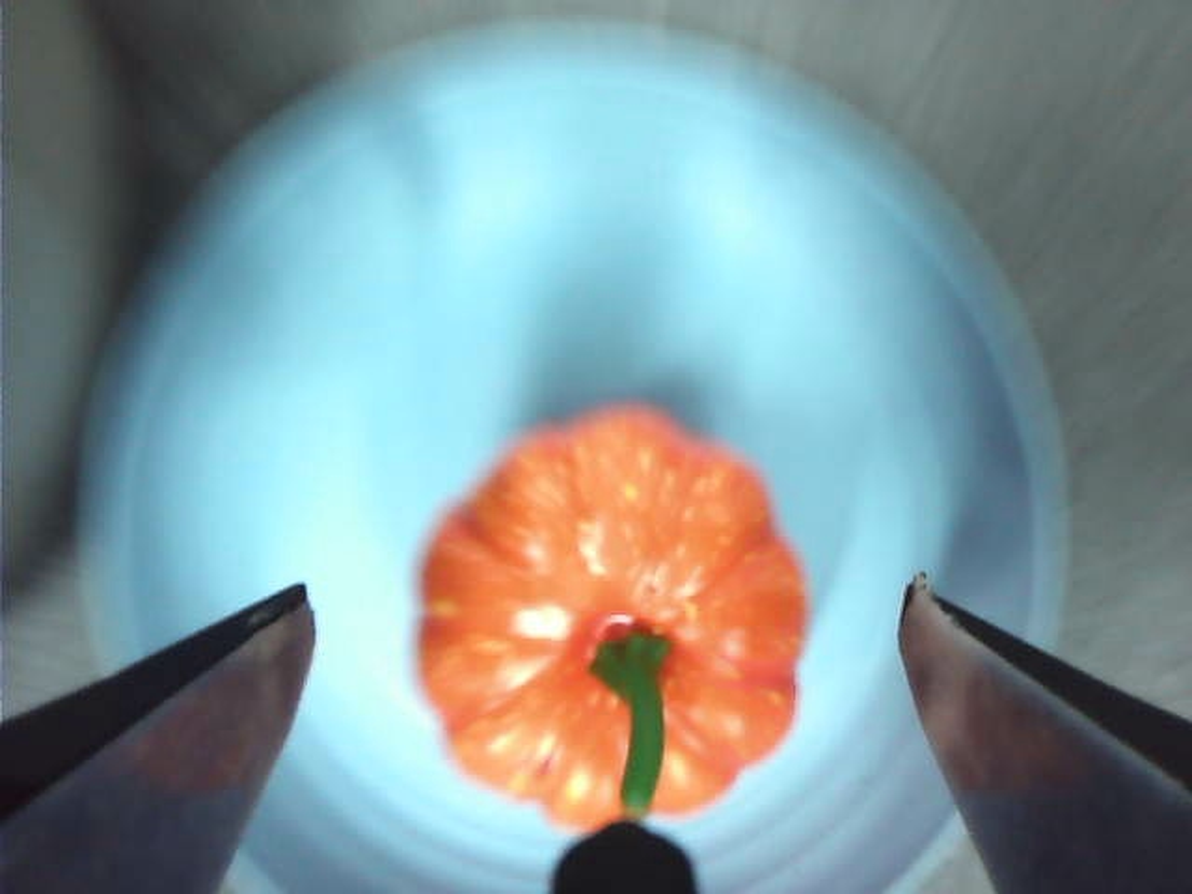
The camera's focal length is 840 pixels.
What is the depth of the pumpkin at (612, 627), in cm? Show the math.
Physical size ≈ 7.2 cm
Endpoints: (546, 429), (674, 812)
Size in the image = √((674 - 546)² + (812 - 429)²) = 404 px
Distance from the camera = focal length · physical size / size in the image = 840 · 7.2 / 404 = 15.0 cm
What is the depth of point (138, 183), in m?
0.209
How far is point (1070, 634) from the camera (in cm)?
19.8
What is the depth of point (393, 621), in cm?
20.4
